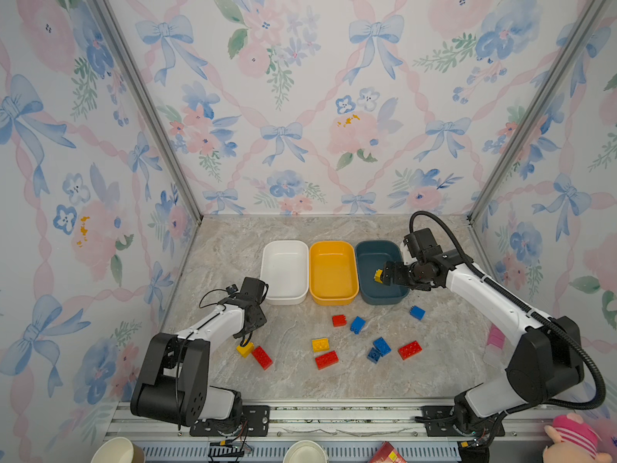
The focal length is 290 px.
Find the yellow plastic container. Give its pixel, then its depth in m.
(334, 267), 1.064 m
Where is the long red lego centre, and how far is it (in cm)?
(323, 362), 83.9 cm
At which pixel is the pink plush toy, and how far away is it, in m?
(571, 434), 0.683 m
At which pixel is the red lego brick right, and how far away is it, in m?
(414, 348), 0.862 m
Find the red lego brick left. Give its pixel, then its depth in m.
(261, 356), 0.845 m
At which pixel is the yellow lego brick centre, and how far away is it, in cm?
(320, 345), 88.2 cm
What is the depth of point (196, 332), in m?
0.499
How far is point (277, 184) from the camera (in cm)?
114.2
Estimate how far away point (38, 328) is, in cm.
54.7
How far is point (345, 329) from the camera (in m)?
0.921
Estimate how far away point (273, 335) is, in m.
0.904
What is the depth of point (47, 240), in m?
0.554
